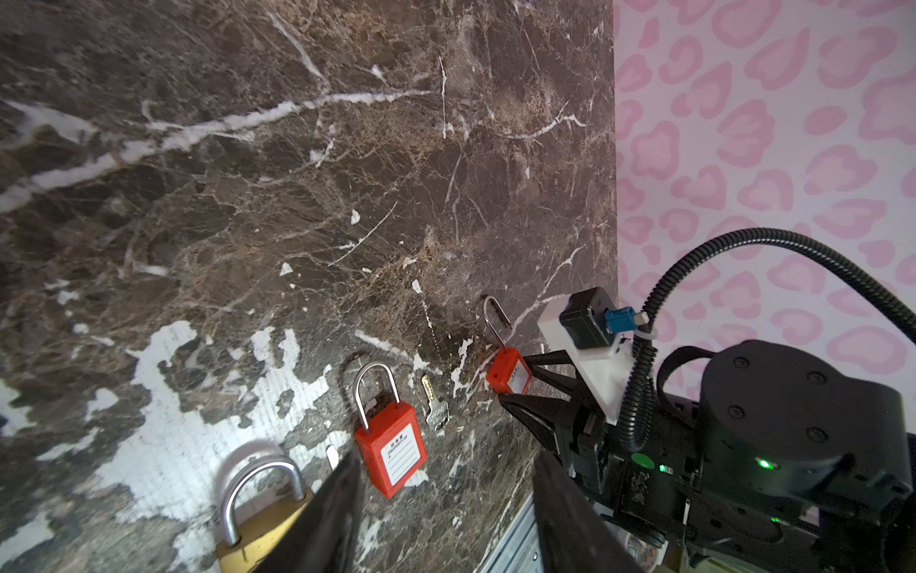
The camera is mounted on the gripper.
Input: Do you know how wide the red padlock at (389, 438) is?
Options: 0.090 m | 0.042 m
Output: 0.042 m
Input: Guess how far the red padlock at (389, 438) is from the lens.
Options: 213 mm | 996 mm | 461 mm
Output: 213 mm
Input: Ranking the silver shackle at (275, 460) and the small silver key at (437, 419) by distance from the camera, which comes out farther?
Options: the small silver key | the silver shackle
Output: the small silver key
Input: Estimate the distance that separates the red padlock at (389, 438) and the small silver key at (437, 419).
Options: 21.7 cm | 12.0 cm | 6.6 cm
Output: 6.6 cm
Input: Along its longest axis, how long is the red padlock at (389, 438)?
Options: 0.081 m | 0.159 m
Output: 0.081 m
